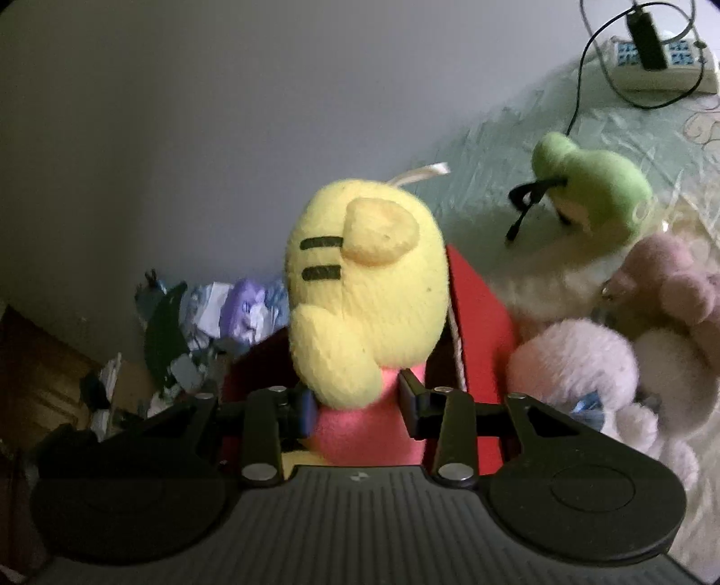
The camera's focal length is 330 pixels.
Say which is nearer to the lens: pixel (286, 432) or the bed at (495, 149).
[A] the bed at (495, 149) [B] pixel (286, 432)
B

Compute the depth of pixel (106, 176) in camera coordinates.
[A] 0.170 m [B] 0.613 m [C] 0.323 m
B

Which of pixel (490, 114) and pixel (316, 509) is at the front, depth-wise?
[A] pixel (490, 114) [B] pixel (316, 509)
B

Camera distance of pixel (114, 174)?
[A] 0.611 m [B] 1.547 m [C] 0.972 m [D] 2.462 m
A

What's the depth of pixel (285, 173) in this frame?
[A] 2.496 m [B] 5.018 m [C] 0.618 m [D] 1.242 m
C

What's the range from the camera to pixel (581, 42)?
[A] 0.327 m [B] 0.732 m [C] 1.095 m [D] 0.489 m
A

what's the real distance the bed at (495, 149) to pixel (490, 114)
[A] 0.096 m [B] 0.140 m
A

